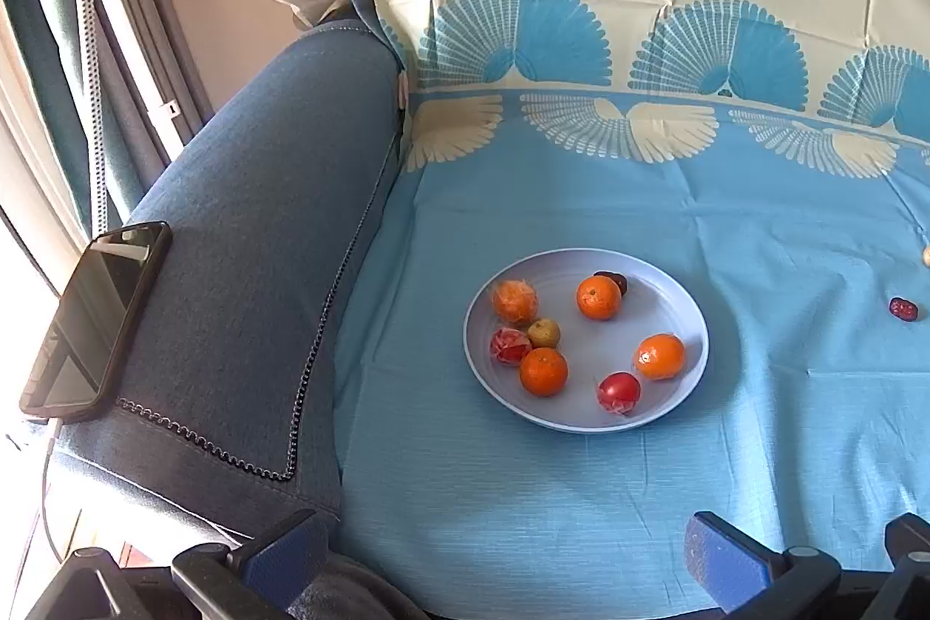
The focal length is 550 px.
To help a person at the camera spot the black phone, should I tell them it's left or right of the round red fruit located at (618, 393)?
Left.

Suppose a sound pulse were emitted from the camera. Which would it hit later, the round red fruit located at (618, 393) or the black phone?
The round red fruit.

Would it be correct to say the small beige fruit located at (544, 334) sits farther from the lens than the black phone?
Yes.

A puck slides from the black phone horizontally toward the left border of the image. Will it go over the image's central vertical line?
No.

